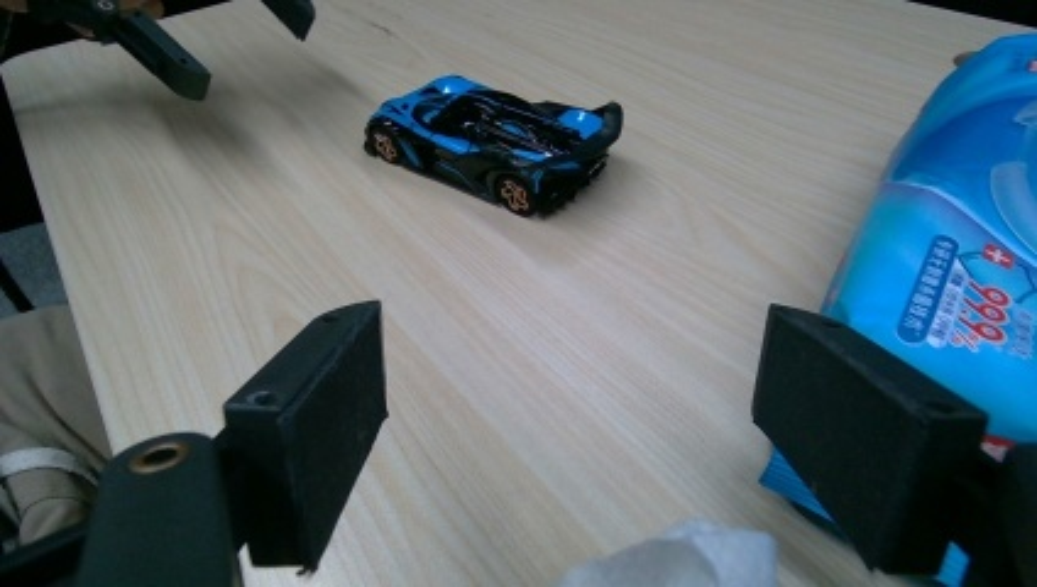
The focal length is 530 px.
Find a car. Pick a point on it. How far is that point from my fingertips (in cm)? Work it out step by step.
Where the fingertips would meet: at (559, 334), depth: about 11.2 cm
Car: at (512, 150), depth: about 25.4 cm
Forward = object depth - fingertip depth = 25.4 - 11.2 = 14.2 cm
Right of the fingertips: about -1.1 cm
Down from the fingertips: about -7.7 cm
Total distance = sqrt(forward^2 + right^2 + down^2) = sqrt(14.2^2 + (-1.1)^2 + (-7.7)^2) = 16.2 cm
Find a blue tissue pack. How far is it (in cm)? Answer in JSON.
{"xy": [935, 282], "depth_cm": 13.8}
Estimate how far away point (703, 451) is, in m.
0.171
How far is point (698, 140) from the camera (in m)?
0.301
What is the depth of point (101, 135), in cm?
33.7
